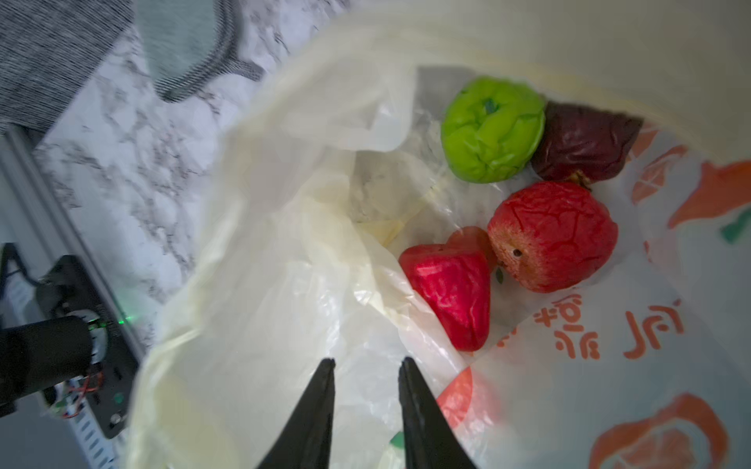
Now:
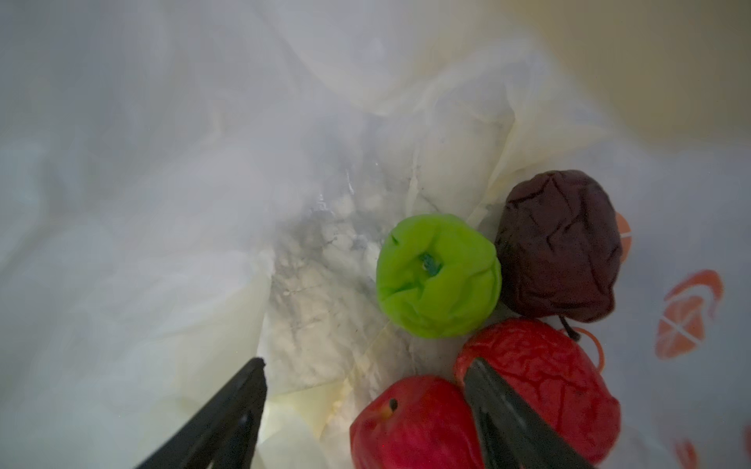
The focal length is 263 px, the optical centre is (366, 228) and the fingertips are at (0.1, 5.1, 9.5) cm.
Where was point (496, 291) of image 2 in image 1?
[532, 137]
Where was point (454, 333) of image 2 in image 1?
[495, 173]
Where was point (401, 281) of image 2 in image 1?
[466, 119]
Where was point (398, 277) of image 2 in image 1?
[464, 115]
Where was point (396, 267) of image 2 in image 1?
[463, 107]
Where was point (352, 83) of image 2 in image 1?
out of view
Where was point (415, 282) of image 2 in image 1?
[475, 121]
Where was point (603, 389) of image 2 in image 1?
[606, 215]
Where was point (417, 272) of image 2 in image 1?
[478, 114]
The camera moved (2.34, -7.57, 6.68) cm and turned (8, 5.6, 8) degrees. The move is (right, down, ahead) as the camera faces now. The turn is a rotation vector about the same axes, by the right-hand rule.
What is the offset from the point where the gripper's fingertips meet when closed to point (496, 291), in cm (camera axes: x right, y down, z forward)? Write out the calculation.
In image 1: (532, 137)
Lens distortion: small, but non-square pixels can throw off triangulation
Estimated depth ≈ 13.1 cm
Right of the camera ≈ 6.5 cm
Down from the camera ≈ 2.9 cm
From the fingertips = (right, down, depth) − fingertips = (6.5, 2.9, 13.1) − (0.1, 5.1, 9.5) = (6.4, -2.2, 3.6) cm
Would closing now pinch that exact spot? no
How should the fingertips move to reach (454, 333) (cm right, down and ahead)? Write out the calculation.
In image 1: (495, 173)
Lens distortion: small, but non-square pixels can throw off triangulation
Estimated depth ≈ 13.4 cm
Right of the camera ≈ 4.5 cm
Down from the camera ≈ 5.0 cm
From the fingertips = (right, down, depth) − fingertips = (4.5, 5.0, 13.4) − (0.1, 5.1, 9.5) = (4.4, -0.1, 3.9) cm
Would closing now pinch that exact spot? no
